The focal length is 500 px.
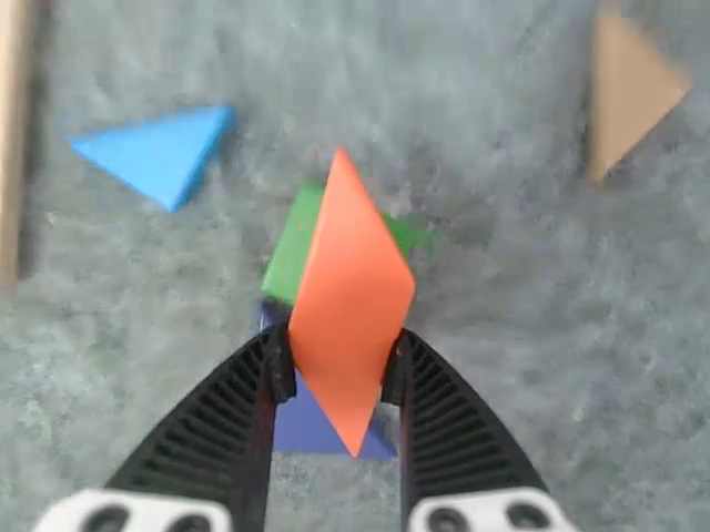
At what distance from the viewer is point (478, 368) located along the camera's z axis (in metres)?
0.16

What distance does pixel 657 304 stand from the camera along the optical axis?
16.2 cm

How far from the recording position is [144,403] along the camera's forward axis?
16.1 cm

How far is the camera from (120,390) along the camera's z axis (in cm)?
15.9

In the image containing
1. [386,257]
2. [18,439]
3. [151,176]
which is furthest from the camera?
[18,439]

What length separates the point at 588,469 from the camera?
17.4 cm

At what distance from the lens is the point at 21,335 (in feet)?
0.51

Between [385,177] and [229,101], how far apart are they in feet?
0.16

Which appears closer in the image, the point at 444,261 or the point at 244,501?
the point at 244,501

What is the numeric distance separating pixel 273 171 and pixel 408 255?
0.158 feet

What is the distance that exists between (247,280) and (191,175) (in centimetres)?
3.6

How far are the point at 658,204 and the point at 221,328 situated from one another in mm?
141

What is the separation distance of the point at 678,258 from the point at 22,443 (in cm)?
21.9

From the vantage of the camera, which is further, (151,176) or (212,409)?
(151,176)

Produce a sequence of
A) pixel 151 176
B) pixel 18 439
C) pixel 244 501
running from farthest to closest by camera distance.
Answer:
pixel 18 439, pixel 151 176, pixel 244 501

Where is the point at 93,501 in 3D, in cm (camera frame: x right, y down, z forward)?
(-3.9, 3.3, 7.1)

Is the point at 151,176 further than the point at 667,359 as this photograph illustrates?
No

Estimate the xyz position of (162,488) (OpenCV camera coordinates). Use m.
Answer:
(-0.031, 0.034, 0.076)

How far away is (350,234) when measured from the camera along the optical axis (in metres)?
0.11

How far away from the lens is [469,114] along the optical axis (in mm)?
148

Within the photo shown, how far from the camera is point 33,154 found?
0.14 meters

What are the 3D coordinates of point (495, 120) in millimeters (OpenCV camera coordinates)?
(38, -43, 148)

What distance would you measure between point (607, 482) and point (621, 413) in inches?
1.04
